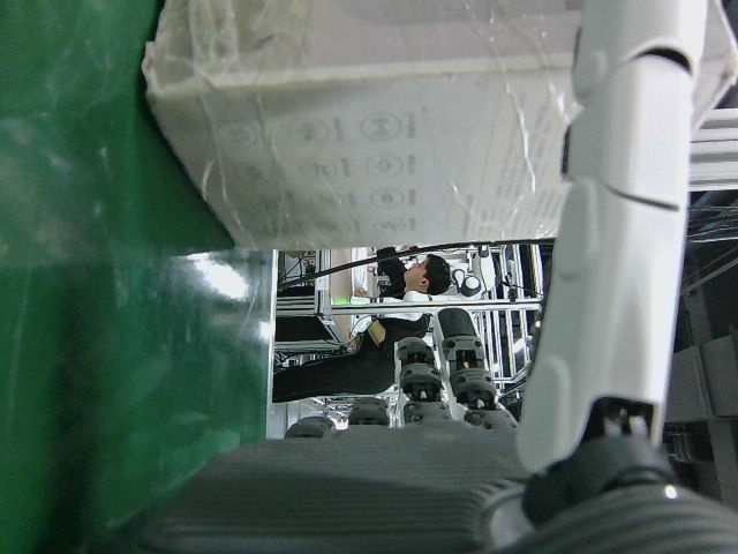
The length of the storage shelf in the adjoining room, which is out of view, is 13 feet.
(1) Give me the range from the camera to the spot at (217, 73). Measure in m.
Solution: 0.153
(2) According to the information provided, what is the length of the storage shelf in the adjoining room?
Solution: The storage shelf in the adjoining room is 13 feet long.
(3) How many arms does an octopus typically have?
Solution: Eight arms
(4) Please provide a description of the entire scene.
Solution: The photo appears turned on its side and shows a dark robotic hand with segmented fingers beside a white box wrapped in clear plastic. A glossy green surface fills the left side, and a white jointed robotic part extends down the right. In the background, a dark-haired person in dark clothing is near metal frames and equipment.
(5) For the spot at (246, 458) and the spot at (340, 136), which is farther from the camera?
Solution: spot at (340, 136)
(6) So how far away from us is the spot at (8, 251) in this picture (m)?
Solution: 0.117
(7) Please tell me the depth of the box at (369, 139) as seen from the camera. Measure in m.
Solution: 0.168
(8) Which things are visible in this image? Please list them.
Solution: A robotic hand, a plastic-wrapped white box, a green surface, a person, a black cable and metal frames are visible.
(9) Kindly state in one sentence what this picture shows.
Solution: The picture shows a close view of a robotic hand near a plastic-wrapped white box, with a person and metal framework in the background.
